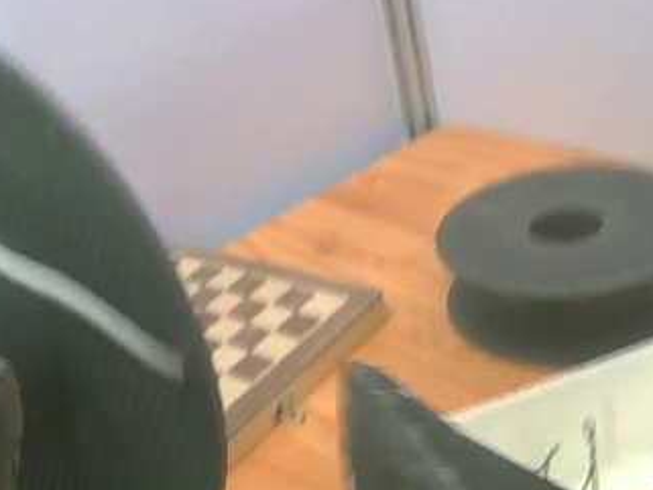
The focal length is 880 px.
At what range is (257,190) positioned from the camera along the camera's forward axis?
1.006 metres

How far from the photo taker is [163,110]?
2.975 feet

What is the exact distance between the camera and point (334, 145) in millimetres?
1058

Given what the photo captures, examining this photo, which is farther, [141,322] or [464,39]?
[464,39]

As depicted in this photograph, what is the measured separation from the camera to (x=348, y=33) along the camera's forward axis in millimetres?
1029

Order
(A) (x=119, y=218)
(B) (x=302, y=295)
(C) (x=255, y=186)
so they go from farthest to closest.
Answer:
(C) (x=255, y=186) → (B) (x=302, y=295) → (A) (x=119, y=218)

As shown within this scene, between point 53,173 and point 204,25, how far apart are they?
0.729m

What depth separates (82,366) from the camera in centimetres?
23.4

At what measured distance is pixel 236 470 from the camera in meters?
0.634

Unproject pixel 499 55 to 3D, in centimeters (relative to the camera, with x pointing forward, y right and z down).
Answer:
(98.8, 18.3, -20.5)

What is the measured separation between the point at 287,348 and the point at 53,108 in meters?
0.519

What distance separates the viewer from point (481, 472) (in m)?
0.095

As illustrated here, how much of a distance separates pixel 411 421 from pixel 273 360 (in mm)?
595

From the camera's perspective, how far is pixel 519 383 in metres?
0.660

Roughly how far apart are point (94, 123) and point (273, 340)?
0.309 metres

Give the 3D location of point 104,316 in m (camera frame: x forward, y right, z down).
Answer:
(0.225, -0.059, 0.019)

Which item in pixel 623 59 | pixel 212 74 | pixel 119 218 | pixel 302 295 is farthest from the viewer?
pixel 212 74

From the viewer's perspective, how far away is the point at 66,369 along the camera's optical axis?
0.777ft

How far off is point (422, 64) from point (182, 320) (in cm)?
91.1

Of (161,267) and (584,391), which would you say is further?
(584,391)

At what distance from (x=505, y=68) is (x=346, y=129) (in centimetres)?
19.3

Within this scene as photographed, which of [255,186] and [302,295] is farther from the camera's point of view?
[255,186]

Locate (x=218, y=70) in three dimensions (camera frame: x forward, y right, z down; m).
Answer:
(0.934, -0.118, -0.187)
